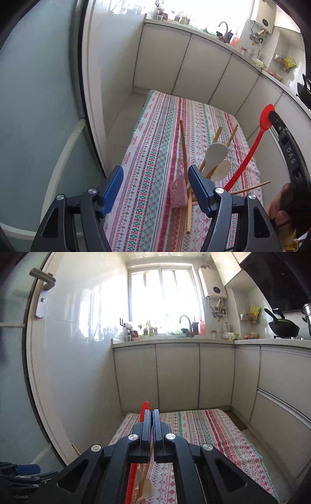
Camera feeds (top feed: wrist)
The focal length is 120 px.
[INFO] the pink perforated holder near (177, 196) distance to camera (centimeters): 23.9
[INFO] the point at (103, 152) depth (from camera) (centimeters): 39.6
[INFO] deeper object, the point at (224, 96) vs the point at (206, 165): point at (224, 96)
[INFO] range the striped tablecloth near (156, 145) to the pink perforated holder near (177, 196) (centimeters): 19.7
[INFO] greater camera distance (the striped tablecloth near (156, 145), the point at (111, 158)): point at (111, 158)
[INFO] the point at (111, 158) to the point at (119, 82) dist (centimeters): 50.3
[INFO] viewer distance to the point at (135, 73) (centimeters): 102.0
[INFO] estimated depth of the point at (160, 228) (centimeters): 23.0
